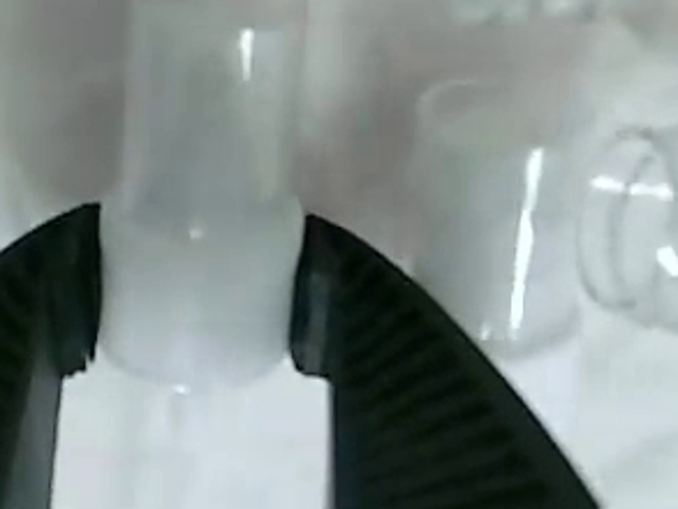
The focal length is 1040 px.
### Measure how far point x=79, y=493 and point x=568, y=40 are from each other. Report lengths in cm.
It's about 9.7 cm.

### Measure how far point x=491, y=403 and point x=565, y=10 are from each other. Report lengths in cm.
It's about 5.0 cm.

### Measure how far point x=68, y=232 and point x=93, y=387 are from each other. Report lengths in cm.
It's about 3.3 cm.

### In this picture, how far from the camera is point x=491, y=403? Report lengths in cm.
I'd say 10.6 cm.

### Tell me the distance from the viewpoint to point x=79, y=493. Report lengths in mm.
I'd say 160 mm.

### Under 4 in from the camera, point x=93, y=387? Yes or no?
No.

